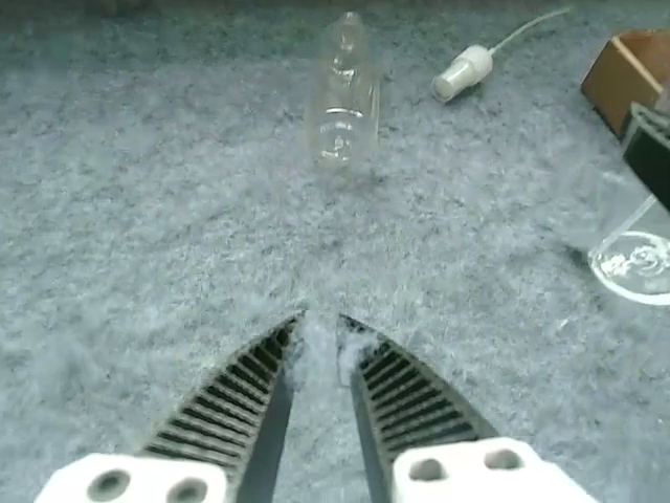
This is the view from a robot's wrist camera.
Prompt: what is distance of the surface at column 560, row 449 to the camera
Response: Roughly 20.6 centimetres.

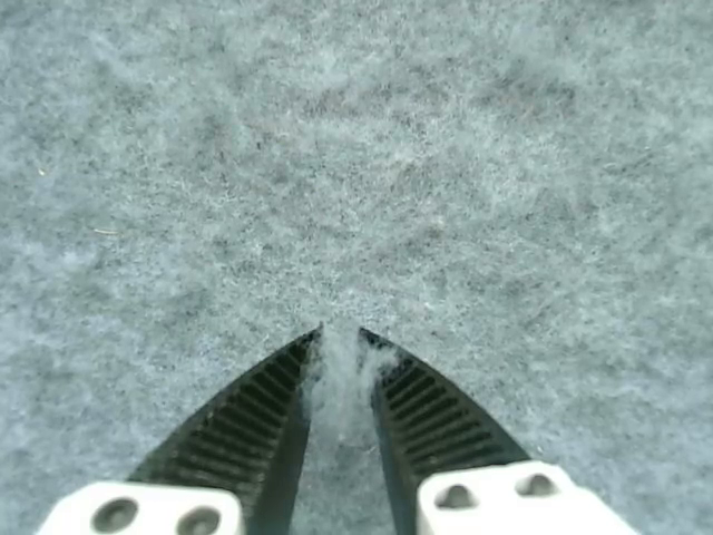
Prompt: what is distance of the surface at column 579, row 256 to the camera
Response: Roughly 14.2 centimetres.

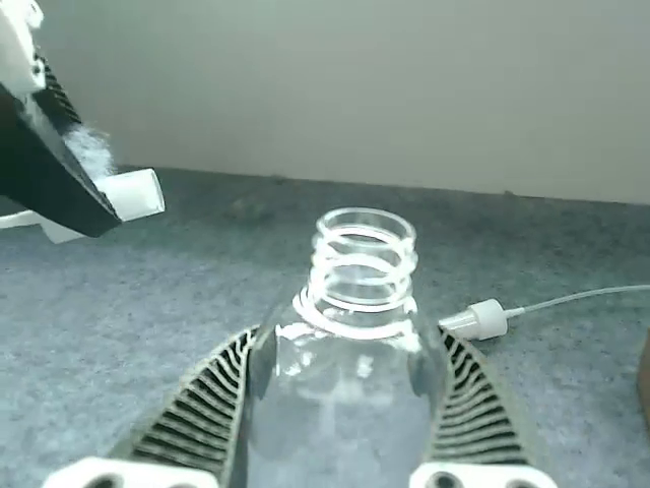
Prompt: what is distance of the surface at column 185, row 205 to the camera
Response: Roughly 49.2 centimetres.

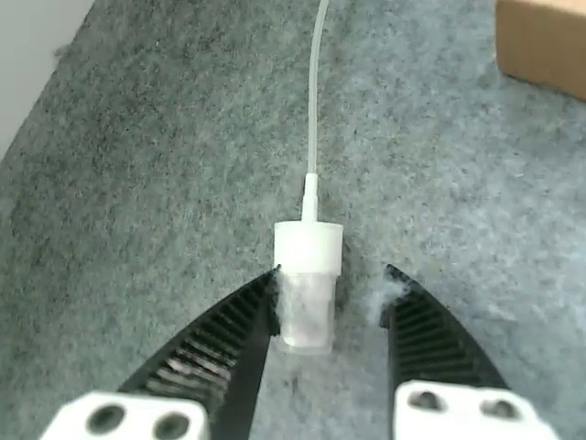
Prompt: what is distance of the surface at column 103, row 399 to the camera
Response: Roughly 7.7 centimetres.

